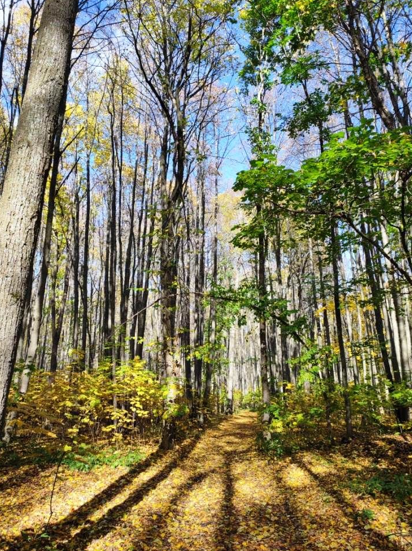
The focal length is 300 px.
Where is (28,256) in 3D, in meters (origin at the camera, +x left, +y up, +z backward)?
(1.36, 0.14, -2.29)

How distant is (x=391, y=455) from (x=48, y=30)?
8032 mm

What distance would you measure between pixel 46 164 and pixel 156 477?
216 inches

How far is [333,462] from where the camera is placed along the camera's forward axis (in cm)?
582

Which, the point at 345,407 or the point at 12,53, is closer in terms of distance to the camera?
the point at 345,407

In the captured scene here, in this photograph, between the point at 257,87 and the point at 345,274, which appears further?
the point at 345,274

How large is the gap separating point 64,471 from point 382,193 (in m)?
6.78

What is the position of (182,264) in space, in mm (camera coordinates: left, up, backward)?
(844, 393, -10871)

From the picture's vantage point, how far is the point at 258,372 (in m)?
27.4

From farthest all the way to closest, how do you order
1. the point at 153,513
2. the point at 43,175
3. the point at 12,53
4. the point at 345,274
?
1. the point at 345,274
2. the point at 12,53
3. the point at 153,513
4. the point at 43,175

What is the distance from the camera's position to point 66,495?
444cm

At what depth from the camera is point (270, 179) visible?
13.5ft

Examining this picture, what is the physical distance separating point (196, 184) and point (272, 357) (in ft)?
32.6

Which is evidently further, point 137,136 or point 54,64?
point 137,136

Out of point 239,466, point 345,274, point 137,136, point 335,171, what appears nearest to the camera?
point 335,171

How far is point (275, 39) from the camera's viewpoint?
6715mm

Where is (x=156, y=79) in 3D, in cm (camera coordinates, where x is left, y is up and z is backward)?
(123, 491, -754)

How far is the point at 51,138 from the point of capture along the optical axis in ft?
8.22

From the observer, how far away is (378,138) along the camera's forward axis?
10.6 ft

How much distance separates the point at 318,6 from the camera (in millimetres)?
5697

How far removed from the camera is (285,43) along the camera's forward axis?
261 inches

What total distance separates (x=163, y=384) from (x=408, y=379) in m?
5.37

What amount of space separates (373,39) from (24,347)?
505 inches
